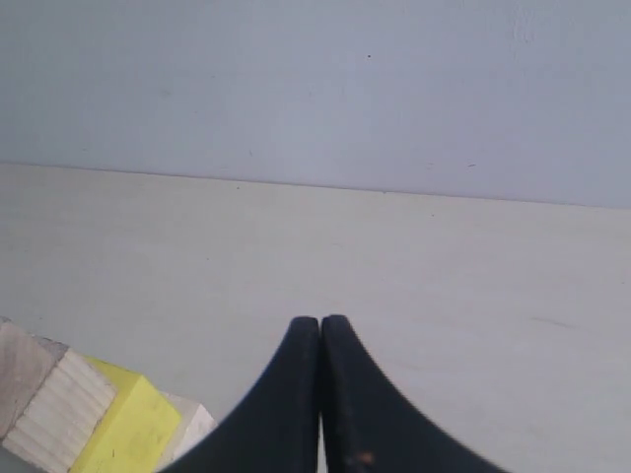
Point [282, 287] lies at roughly 49.7 cm from the camera.
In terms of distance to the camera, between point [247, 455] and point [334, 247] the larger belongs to point [334, 247].
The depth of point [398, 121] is 50.3 cm.
